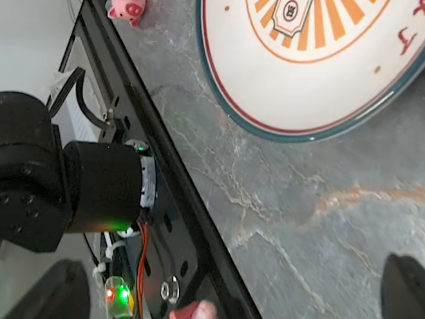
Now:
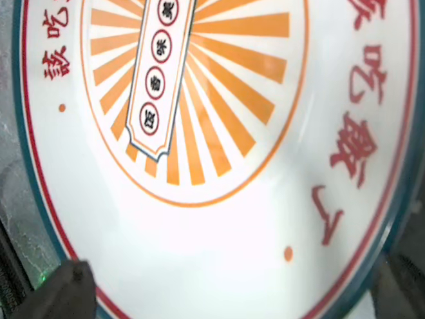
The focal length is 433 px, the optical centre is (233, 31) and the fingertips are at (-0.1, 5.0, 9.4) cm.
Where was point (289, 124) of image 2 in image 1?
out of view
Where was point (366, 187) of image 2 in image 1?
out of view
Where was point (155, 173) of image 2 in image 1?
[289, 45]
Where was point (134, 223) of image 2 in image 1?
[270, 76]
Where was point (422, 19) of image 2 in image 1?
out of view
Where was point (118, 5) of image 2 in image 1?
out of view
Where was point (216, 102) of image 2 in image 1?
out of view
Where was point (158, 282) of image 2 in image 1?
[284, 103]
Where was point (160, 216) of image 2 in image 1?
[289, 70]
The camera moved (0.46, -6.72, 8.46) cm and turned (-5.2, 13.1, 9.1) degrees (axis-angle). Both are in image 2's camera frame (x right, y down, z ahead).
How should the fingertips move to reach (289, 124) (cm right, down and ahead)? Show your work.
In image 1: out of view, so can't triangulate
Depth by eye ≈ 12.9 cm
Right of the camera ≈ 1.7 cm
Down from the camera ≈ 2.6 cm
Offset = (right, down, depth) − fingertips = (1.7, 2.6, 12.9) − (-0.1, 5.0, 9.4) = (1.8, -2.4, 3.5) cm
Between the fingers? no
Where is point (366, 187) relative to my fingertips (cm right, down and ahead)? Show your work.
In image 1: out of view, so can't triangulate
Depth by eye ≈ 10.3 cm
Right of the camera ≈ 3.2 cm
Down from the camera ≈ 3.5 cm
Offset = (right, down, depth) − fingertips = (3.2, 3.5, 10.3) − (-0.1, 5.0, 9.4) = (3.3, -1.5, 0.9) cm
Between the fingers? maybe
